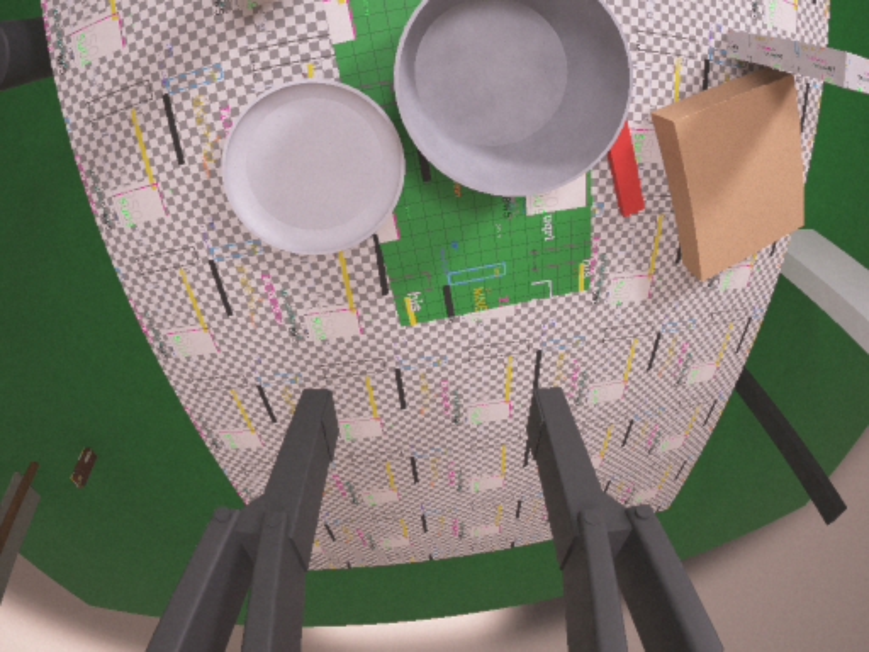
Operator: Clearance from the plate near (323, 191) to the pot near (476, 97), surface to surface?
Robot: 0.02 m
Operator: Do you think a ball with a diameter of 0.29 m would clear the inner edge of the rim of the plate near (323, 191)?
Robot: nope
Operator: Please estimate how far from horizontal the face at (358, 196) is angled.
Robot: 0 degrees
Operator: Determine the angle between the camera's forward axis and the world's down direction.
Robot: 37 degrees
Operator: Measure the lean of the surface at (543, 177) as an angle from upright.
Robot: 3 degrees
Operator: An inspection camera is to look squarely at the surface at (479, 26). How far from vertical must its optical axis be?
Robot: 0 degrees
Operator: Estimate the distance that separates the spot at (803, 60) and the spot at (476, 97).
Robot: 0.35 m
